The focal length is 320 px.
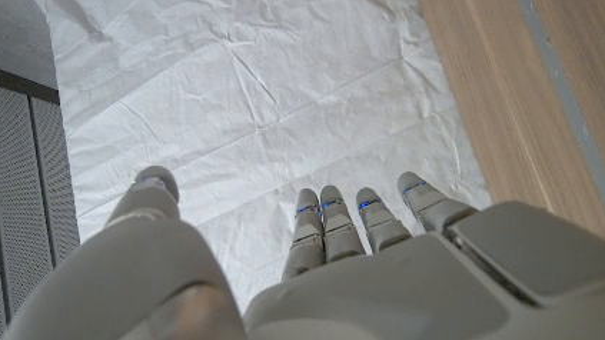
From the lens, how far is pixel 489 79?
0.405 metres

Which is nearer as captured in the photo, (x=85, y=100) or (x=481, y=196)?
(x=481, y=196)

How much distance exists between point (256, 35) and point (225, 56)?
0.078 m

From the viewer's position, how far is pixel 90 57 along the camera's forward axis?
2.552 ft

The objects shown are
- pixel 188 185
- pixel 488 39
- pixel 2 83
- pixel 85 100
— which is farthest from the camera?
pixel 2 83

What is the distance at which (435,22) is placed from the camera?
1.732 ft

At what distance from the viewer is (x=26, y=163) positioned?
136.7cm

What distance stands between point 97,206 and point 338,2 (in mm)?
655

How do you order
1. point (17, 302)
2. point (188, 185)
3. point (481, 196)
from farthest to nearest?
point (17, 302)
point (188, 185)
point (481, 196)

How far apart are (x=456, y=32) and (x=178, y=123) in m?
0.539

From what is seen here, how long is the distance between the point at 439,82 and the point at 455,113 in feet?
0.188

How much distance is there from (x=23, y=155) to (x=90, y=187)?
100.3 centimetres

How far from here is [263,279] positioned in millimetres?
587

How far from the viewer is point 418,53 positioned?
1.885ft

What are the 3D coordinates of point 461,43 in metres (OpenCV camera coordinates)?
(0.219, -0.161, 0.455)

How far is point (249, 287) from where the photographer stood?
23.31 inches

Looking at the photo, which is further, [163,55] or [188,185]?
[163,55]

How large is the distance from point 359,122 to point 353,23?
0.172 meters

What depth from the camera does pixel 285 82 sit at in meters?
0.630

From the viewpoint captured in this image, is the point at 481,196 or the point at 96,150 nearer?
the point at 481,196

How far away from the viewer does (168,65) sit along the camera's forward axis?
0.696 metres

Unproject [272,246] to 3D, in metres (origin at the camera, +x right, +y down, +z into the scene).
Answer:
(-0.058, 0.133, 0.592)

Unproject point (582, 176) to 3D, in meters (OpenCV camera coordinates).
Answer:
(0.243, 0.006, 0.286)
